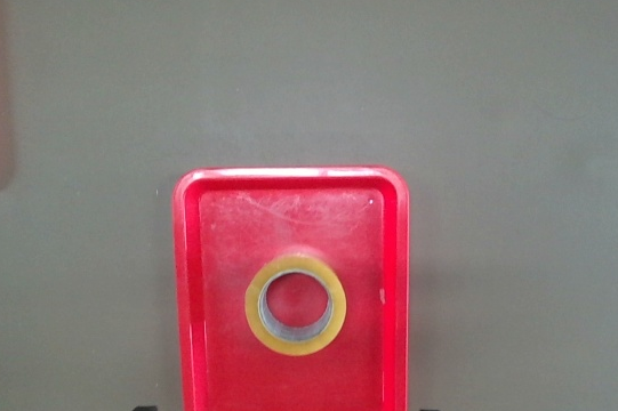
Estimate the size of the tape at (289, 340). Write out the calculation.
Physical span ~ 11.3 cm
Opposite edges: (295, 255), (295, 355)
Span in pixels = 355 - 255 = 100 px
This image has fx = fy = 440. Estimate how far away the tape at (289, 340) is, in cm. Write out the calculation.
Depth = focal length * physical span / span in pixels = 440 * 11.3 / 100 = 49.7 cm
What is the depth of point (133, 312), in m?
0.537
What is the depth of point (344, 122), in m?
0.513
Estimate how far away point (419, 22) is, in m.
0.501
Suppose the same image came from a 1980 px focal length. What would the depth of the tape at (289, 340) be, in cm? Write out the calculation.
Depth = focal length * physical span / span in pixels = 1980 * 11.3 / 100 = 223.7 cm
